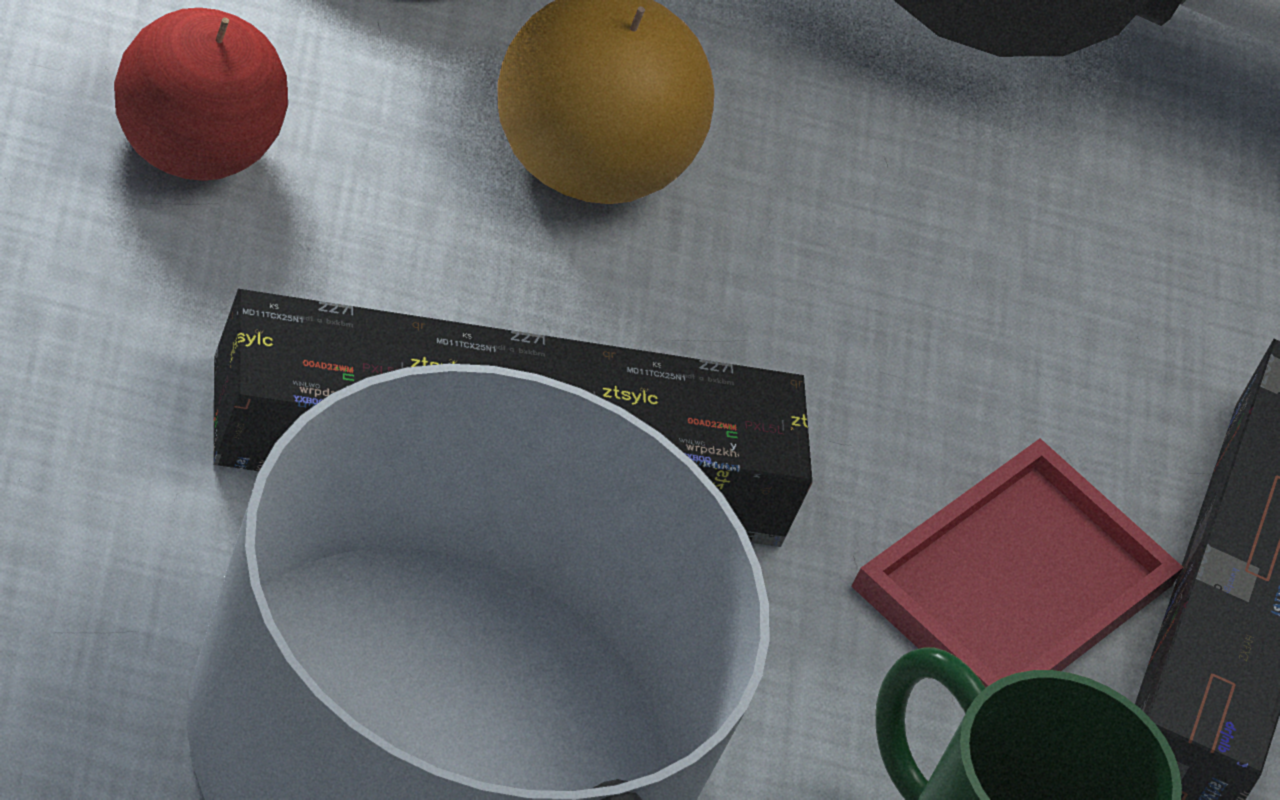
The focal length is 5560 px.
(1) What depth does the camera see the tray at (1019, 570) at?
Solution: 1.93 m
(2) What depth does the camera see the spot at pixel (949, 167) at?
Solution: 2.05 m
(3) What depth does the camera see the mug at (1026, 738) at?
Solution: 1.80 m
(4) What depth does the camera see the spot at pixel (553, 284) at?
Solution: 1.95 m
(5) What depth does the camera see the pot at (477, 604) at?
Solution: 1.85 m
